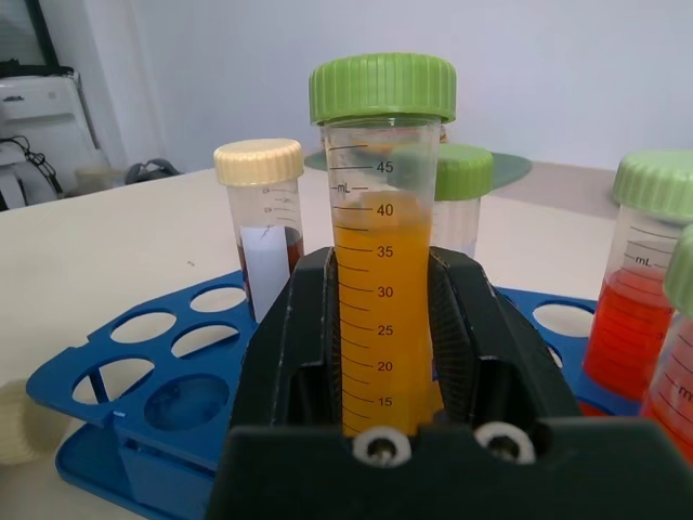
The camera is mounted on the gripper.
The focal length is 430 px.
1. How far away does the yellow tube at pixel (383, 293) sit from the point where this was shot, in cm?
Close to 9.9cm.
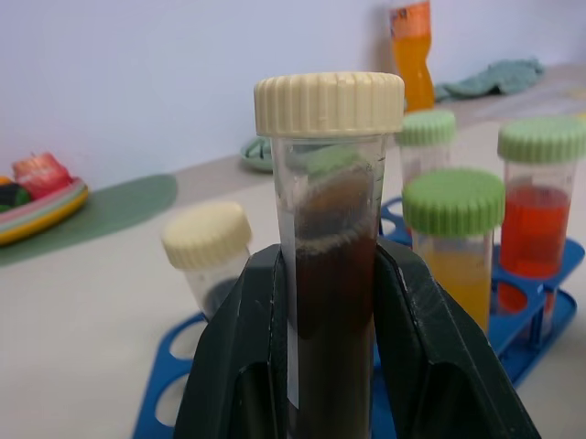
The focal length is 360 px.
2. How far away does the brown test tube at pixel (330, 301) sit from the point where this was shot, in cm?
Close to 8.2cm.
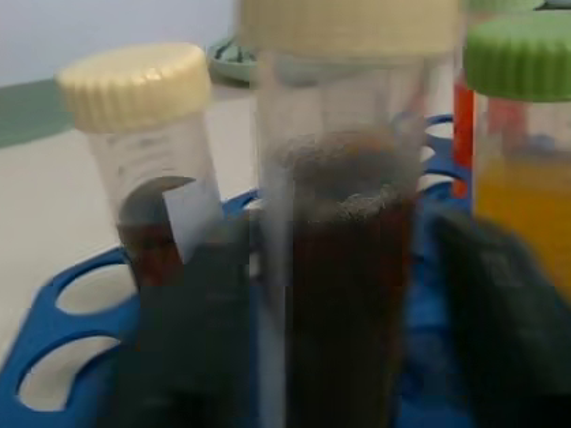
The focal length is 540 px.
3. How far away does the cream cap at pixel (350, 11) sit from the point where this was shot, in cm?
Close to 7.3cm.
